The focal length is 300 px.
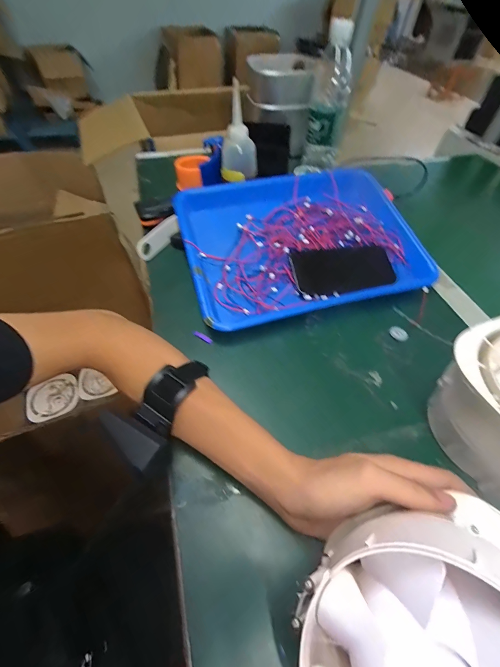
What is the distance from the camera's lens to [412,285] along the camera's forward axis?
1.326 ft

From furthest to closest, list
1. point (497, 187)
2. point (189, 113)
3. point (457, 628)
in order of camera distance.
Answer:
point (189, 113)
point (497, 187)
point (457, 628)

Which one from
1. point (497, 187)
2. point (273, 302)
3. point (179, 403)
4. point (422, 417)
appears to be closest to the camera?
point (179, 403)

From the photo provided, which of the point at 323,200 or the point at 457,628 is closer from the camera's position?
the point at 457,628

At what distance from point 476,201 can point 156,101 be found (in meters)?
1.036

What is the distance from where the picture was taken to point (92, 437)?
461 mm

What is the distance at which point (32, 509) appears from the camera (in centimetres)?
41.9

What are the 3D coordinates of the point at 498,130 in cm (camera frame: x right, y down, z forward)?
(58.9, -48.0, 70.5)

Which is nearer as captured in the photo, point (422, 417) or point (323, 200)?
point (422, 417)

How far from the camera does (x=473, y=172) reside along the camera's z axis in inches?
31.02

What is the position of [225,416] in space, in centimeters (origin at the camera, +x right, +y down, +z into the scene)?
(-2.0, 6.9, 24.7)

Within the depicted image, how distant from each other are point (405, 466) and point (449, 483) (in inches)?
1.24

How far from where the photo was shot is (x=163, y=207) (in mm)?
492

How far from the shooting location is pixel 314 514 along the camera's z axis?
0.203 meters

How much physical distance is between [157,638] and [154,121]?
132.9 centimetres

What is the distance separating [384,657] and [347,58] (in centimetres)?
71.1

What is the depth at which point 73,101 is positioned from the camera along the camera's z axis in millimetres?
2016

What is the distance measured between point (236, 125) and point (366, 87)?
2468 millimetres

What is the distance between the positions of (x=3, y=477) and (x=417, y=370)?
21.80 inches

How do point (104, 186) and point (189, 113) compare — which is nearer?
point (189, 113)

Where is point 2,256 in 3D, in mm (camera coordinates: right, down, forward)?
(-542, -169, 650)

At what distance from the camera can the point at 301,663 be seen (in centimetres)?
14.2

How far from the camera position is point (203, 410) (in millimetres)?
249
